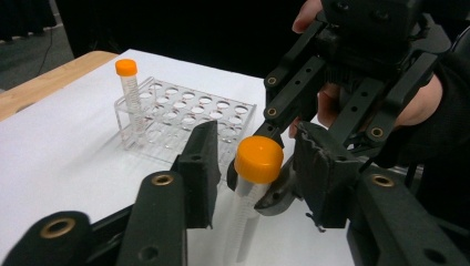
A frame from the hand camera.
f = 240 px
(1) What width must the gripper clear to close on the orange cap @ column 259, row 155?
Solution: 2.0 centimetres.
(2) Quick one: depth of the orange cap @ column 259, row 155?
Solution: 10.6 centimetres.
